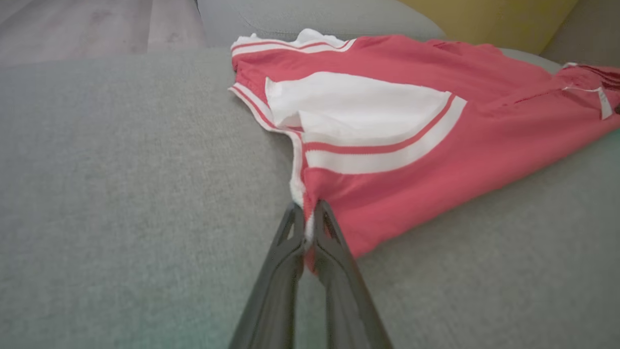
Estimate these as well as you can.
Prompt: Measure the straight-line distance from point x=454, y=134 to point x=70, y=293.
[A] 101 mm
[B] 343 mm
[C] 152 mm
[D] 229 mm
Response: D

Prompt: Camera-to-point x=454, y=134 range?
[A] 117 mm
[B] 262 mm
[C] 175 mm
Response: C

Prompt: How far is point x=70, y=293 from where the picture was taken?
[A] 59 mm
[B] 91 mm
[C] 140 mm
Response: B

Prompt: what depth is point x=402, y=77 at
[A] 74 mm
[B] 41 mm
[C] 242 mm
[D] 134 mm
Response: C

